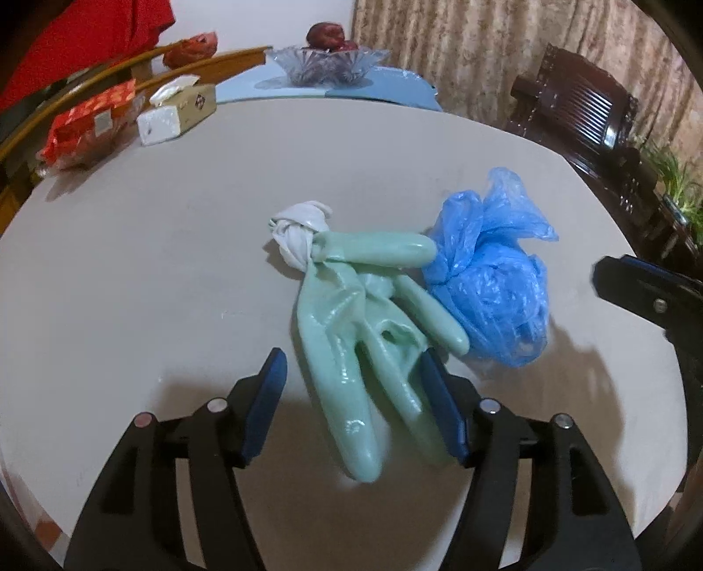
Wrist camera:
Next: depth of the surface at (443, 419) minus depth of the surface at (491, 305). Roughly -3.1 centimetres.
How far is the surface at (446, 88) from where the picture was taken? Roughly 158.2 centimetres.
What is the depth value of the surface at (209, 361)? Roughly 11.8 centimetres.
